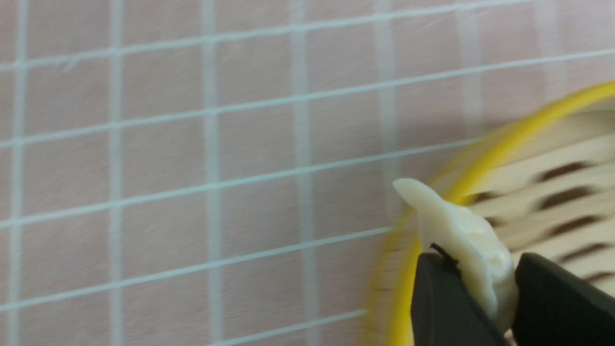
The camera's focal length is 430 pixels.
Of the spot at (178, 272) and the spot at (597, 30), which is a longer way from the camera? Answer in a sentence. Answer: It would be the spot at (597, 30).
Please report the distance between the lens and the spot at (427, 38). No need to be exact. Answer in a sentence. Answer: That's 27 centimetres.
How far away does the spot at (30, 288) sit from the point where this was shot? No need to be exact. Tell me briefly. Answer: Roughly 22 centimetres.
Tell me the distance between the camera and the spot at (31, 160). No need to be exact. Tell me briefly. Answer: 24 centimetres.
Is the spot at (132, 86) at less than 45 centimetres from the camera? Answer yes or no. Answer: Yes.
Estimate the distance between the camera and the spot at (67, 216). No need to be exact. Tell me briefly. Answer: Estimated at 23 centimetres.
